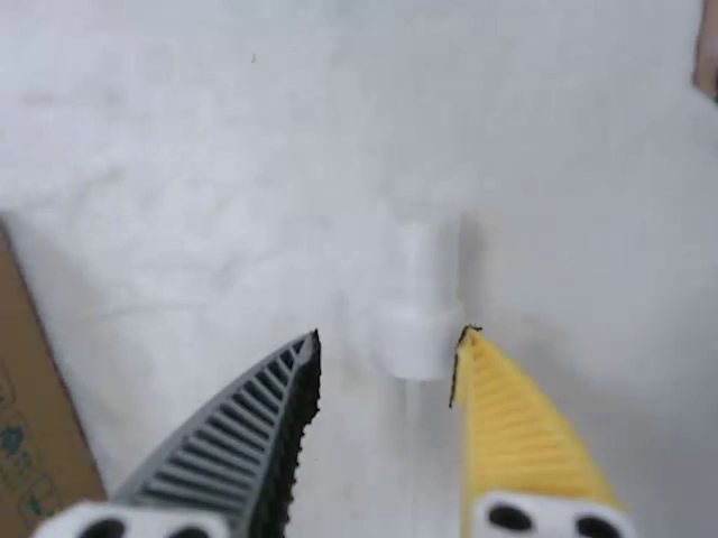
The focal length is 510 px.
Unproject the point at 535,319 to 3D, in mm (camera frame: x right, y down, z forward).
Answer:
(49, 14, 142)

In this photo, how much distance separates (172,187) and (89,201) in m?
0.028

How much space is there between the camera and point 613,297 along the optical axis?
0.137m

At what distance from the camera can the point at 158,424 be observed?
0.569ft

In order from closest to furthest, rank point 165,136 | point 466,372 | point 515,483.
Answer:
point 515,483 < point 466,372 < point 165,136

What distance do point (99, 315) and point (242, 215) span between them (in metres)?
0.061

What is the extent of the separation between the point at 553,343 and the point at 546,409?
50 mm

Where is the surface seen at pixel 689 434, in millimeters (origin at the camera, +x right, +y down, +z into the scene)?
(93, 46, 144)

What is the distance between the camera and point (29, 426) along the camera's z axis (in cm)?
15.4

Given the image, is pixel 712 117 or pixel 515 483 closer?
pixel 515 483

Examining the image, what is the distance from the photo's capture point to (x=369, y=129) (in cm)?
13.5

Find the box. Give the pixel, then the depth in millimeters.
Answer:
(27, 436), 152 millimeters

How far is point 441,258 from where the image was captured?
0.130 meters

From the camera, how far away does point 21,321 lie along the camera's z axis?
0.157m

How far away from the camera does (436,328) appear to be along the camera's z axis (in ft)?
0.426

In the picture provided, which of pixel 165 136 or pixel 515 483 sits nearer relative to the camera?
pixel 515 483

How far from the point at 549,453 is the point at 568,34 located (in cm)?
9.6

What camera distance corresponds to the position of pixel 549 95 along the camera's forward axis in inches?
4.94
